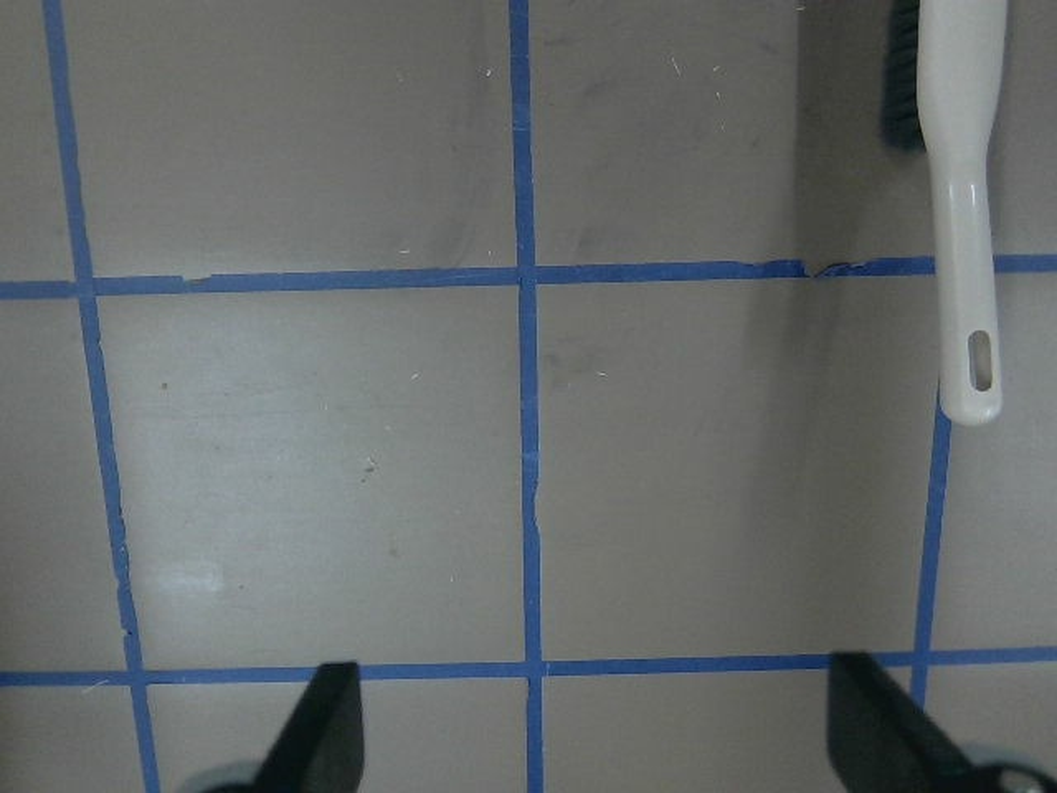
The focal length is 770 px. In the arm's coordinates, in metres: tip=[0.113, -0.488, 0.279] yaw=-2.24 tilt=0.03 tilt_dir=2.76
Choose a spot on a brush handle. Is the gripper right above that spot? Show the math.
Brush handle: at (963, 32)
Going straight down, the gripper lands at: (552, 433)
Gap right in the picture ≈ 0.192 m
Gap up in the picture ≈ 0.194 m
Picture right, in the arm's axes = (cos(yaw), sin(yaw)) = (cos(-2.24), sin(-2.24)) = (-0.620, -0.784)
Picture up, in the arm's axes = (-sin(yaw), cos(yaw)) = (0.784, -0.620)
Move = gap right * picture right + gap up * picture up = 0.192 * (-0.620, -0.784) + 0.194 * (0.784, -0.620) = (0.033, -0.271) m
Target = tip + move = (0.113, -0.488) + (0.033, -0.271) = (0.146, -0.759) m
Length of the move = sqrt(0.033^2 + (-0.271)^2) = 0.273 m
Lined up (within 0.02 m)? 0.273 >= 0.02, so no
